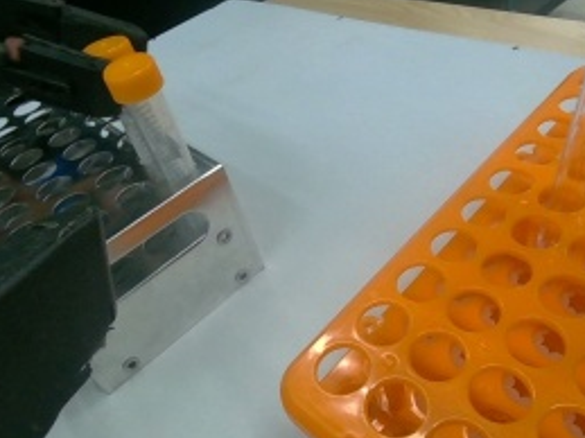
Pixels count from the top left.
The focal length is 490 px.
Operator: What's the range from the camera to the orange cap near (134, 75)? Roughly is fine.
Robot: About 19 centimeters from the camera.
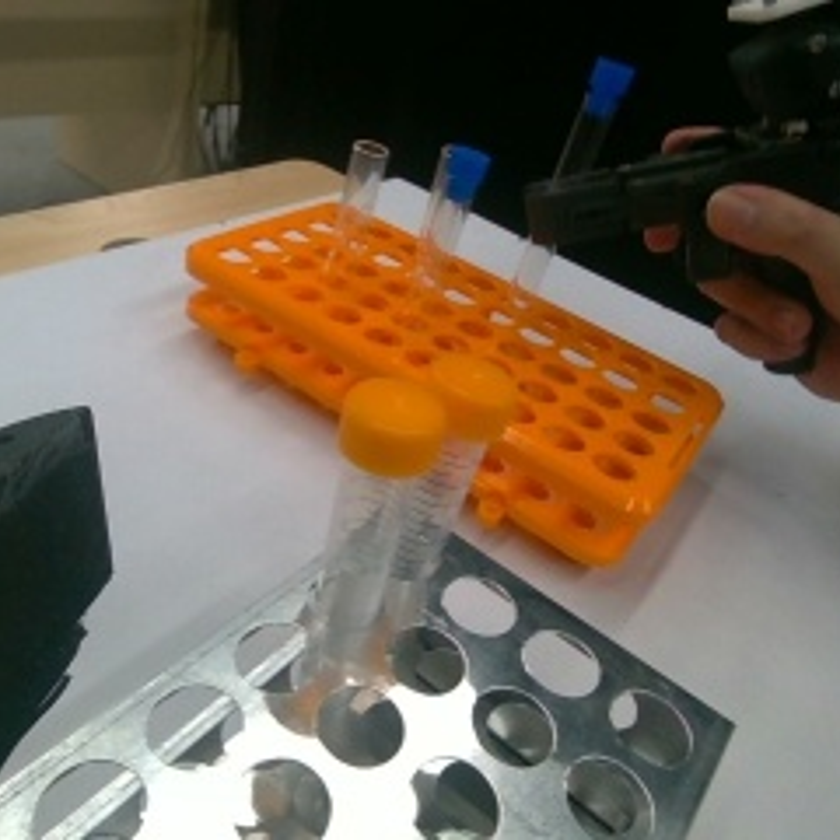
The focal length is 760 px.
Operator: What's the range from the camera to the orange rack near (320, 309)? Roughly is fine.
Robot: About 34 centimeters from the camera.
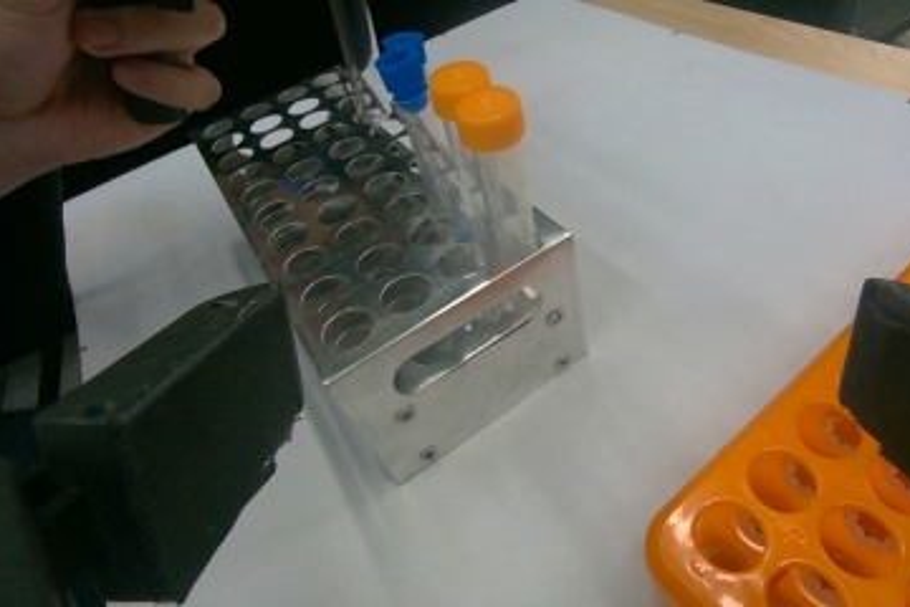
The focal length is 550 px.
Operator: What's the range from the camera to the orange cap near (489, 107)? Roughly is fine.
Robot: About 17 centimeters from the camera.
